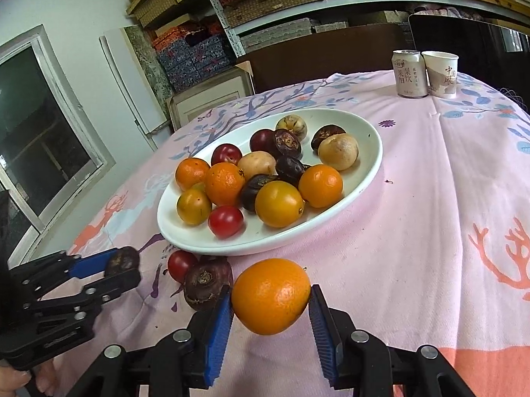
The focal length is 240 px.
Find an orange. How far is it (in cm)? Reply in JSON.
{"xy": [271, 291], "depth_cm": 11.0}
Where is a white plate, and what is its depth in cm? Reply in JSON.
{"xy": [168, 219], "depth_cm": 24.3}
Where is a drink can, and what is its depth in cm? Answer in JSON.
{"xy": [409, 66], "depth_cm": 29.2}
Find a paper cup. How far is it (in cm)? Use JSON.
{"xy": [441, 66], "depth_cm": 25.5}
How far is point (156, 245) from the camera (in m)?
0.27
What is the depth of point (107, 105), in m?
1.03
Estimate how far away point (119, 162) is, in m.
1.19
